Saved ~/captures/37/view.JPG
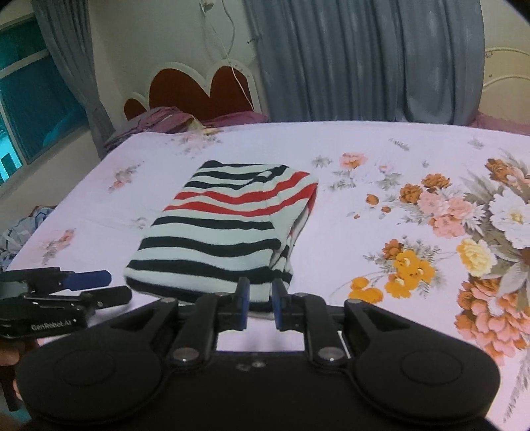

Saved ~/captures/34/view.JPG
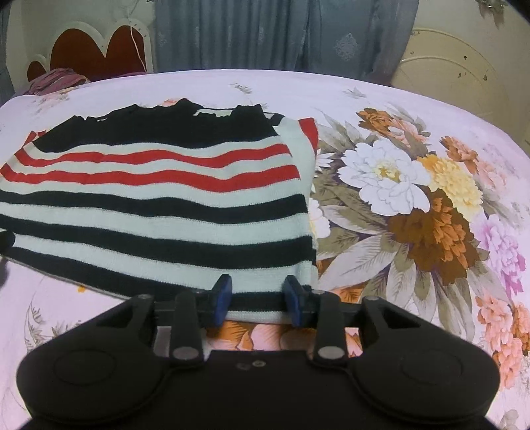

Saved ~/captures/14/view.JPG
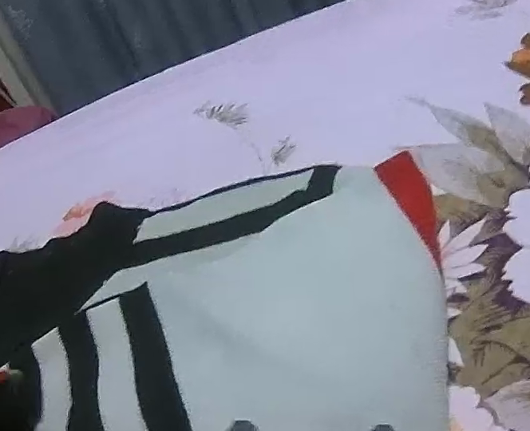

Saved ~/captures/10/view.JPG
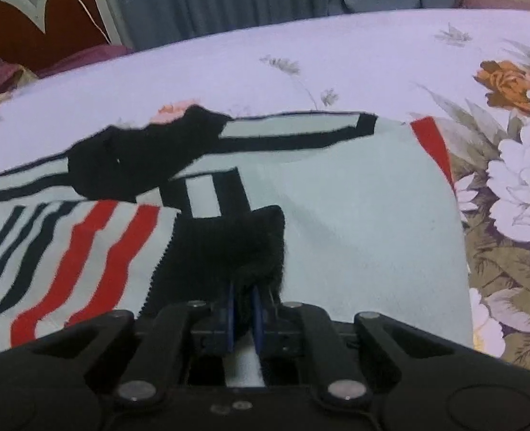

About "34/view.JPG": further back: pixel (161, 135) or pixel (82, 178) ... pixel (161, 135)
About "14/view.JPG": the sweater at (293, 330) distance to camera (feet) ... 0.8
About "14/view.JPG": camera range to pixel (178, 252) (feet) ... 1.0
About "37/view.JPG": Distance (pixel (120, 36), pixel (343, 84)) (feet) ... 6.7
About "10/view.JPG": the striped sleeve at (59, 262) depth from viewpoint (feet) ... 0.7
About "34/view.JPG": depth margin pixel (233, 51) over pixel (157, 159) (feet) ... 3.3
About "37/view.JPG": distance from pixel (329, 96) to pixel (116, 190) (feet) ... 4.6
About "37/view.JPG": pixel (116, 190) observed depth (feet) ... 1.9
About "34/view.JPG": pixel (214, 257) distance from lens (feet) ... 0.5
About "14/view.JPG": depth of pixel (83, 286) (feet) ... 1.1
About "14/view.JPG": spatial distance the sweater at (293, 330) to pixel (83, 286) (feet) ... 0.5
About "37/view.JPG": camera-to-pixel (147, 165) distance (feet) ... 2.1
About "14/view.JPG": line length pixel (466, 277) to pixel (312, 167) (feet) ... 0.4
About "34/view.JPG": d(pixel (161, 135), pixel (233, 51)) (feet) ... 4.5
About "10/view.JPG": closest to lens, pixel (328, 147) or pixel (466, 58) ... pixel (328, 147)
